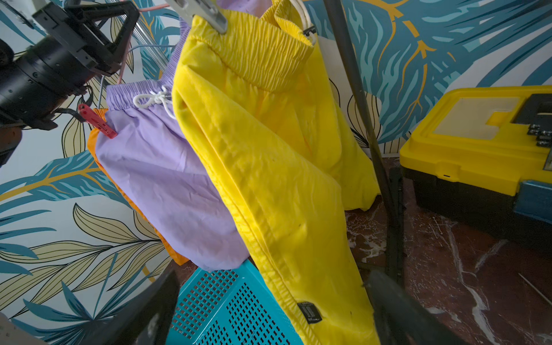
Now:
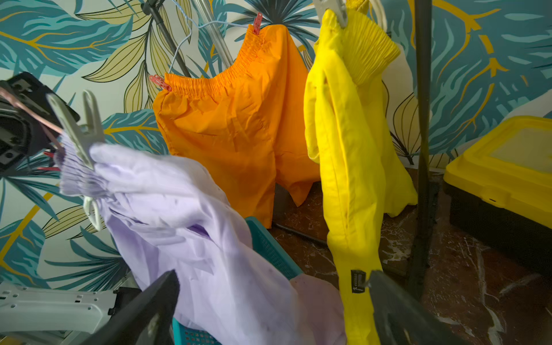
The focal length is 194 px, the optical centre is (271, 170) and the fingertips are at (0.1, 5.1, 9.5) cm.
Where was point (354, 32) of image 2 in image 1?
[241, 36]
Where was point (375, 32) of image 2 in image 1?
[269, 32]
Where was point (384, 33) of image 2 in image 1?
[284, 32]
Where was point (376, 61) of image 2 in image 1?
[283, 63]
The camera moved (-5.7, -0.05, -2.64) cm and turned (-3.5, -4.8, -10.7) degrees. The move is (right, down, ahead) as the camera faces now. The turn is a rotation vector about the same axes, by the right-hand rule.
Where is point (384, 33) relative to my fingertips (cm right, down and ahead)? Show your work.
Same point in image 1: (284, 32)
Lens distortion: small
Corrected for the turn = (284, 32) rotated by (3.5, 4.8, 10.7) degrees = (330, 18)
Disparity in x = 330 − 384 = -54 px
Pixels from centre = 330 − 271 = 59 px
Depth = (focal length × move right − pixels from centre × move ahead) ÷ disparity = (194 × (-5.7) − 59 × (-2.64)) ÷ (-54) = (-1105.8 − (-155.76)) ÷ (-54) = -950.04 ÷ (-54) = 17.6 cm
Right of the camera ≈ 10.3 cm
Down from the camera ≈ -11.5 cm
Offset = (right, down, depth) − fingertips = (10.3, -11.5, 17.6) − (0.1, 5.1, 9.5) = (10.2, -16.6, 8.1) cm
Would the fingertips close on that exact spot? no
